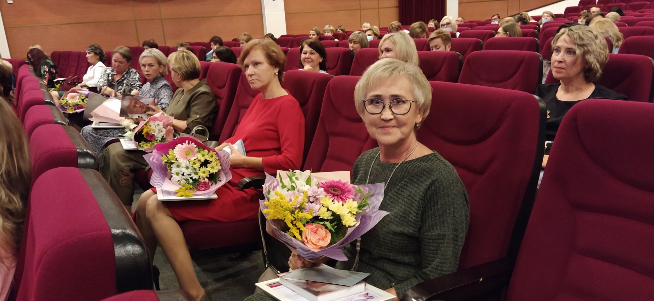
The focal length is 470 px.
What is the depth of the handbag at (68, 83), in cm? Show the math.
Endpoints: (58, 89), (80, 76)
Actual size ≈ 34.1 cm
Size in pixels = sqrt((80 - 58)^2 + (89 - 76)^2) = 26 px
Distance from the camera = focal length * actual size / size in pixels = 470 * 34.1 / 26 = 616.4 cm
